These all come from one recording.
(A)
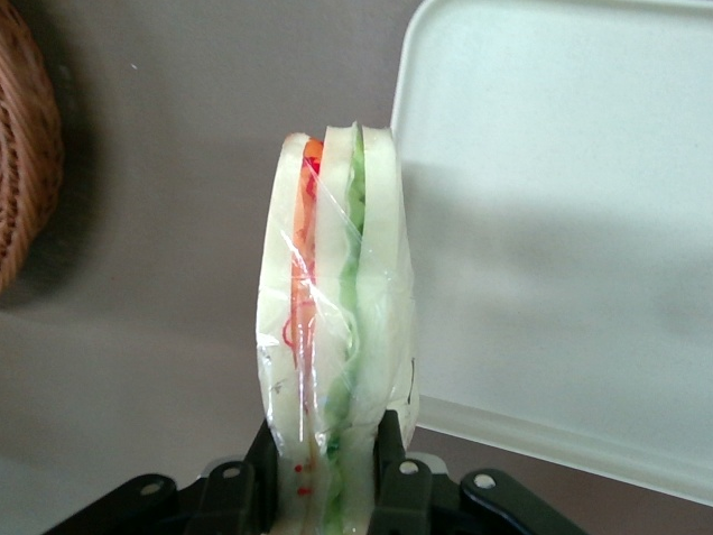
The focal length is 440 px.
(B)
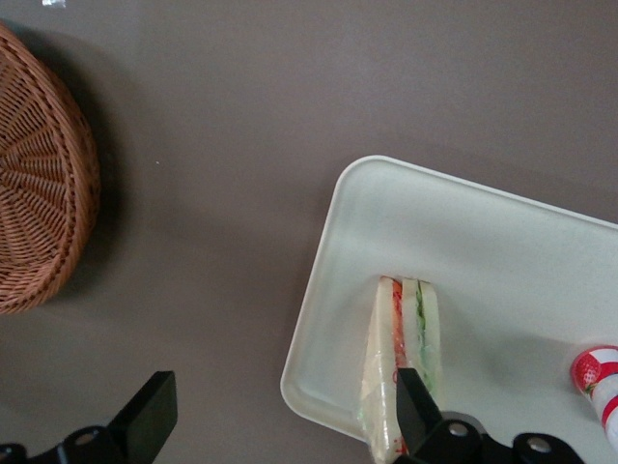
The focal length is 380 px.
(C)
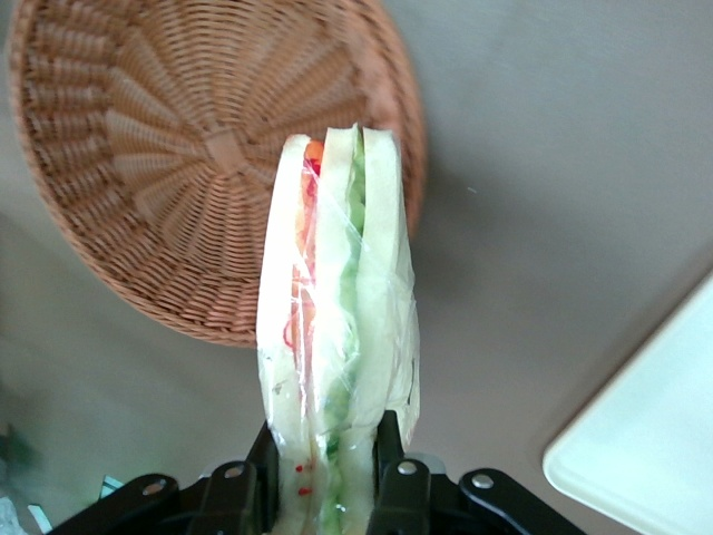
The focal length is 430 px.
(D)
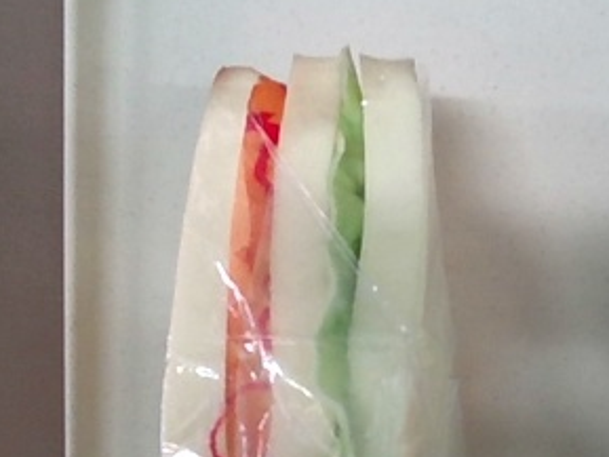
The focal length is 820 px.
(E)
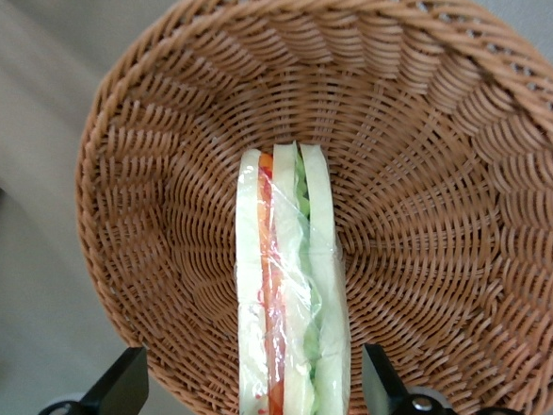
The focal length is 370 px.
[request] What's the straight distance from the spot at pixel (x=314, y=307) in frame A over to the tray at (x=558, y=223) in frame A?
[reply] around 167 mm
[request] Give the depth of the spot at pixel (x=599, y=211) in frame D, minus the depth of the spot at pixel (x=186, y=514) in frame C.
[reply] 93 mm
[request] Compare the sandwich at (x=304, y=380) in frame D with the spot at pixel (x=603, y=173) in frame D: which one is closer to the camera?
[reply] the sandwich at (x=304, y=380) in frame D
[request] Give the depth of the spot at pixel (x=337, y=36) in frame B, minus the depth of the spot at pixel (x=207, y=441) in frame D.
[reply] 150 mm
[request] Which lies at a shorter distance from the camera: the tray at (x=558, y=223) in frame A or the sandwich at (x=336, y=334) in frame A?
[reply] the sandwich
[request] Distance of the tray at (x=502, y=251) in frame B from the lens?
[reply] around 299 mm
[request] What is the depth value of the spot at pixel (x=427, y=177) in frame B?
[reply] around 299 mm
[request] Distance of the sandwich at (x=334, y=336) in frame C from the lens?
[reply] around 139 mm
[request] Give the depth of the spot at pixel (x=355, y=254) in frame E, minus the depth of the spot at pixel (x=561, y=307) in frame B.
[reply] -54 mm
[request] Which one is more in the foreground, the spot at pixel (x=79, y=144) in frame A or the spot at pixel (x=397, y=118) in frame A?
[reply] the spot at pixel (x=397, y=118) in frame A
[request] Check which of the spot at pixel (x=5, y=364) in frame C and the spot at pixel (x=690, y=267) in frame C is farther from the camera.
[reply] the spot at pixel (x=5, y=364) in frame C
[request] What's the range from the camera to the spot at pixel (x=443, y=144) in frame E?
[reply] around 203 mm
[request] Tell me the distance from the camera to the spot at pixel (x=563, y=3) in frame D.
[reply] around 193 mm
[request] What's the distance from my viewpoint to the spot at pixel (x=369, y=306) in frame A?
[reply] around 148 mm
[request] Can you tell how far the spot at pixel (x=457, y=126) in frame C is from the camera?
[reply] around 301 mm
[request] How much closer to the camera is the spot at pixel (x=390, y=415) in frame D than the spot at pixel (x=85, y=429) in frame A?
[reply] 257 mm
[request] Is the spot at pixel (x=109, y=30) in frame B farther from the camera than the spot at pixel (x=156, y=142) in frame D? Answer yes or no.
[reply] yes
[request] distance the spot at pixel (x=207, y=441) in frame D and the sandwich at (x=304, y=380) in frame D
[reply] around 20 mm
